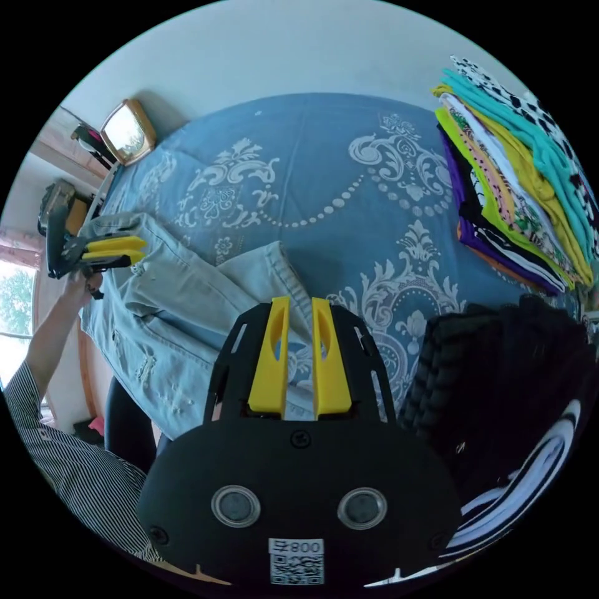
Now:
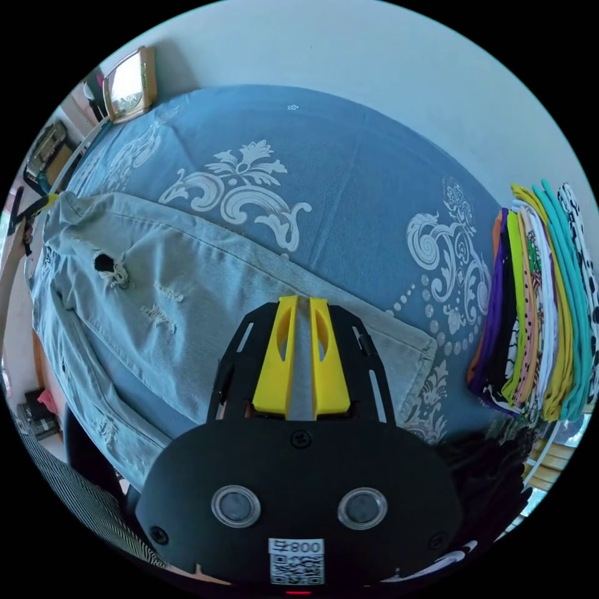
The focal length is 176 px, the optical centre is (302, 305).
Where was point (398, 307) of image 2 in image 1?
[352, 189]
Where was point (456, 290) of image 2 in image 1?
[408, 172]
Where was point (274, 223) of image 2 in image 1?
[259, 173]
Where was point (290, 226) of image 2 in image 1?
[269, 172]
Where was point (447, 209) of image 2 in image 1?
[384, 130]
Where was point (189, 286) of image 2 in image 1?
[214, 219]
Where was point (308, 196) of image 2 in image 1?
[277, 154]
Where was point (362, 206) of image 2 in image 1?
[312, 147]
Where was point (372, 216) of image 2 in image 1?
[319, 150]
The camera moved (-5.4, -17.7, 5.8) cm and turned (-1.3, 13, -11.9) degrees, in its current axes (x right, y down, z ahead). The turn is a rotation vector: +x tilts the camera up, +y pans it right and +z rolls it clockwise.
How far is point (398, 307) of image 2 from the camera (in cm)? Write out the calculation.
Same point in image 1: (352, 189)
Lens distortion: too large to triangulate
Depth by eye: about 19.4 cm
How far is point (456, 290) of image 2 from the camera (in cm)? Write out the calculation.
Same point in image 1: (408, 172)
Lens distortion: too large to triangulate
Depth by eye: about 20.1 cm
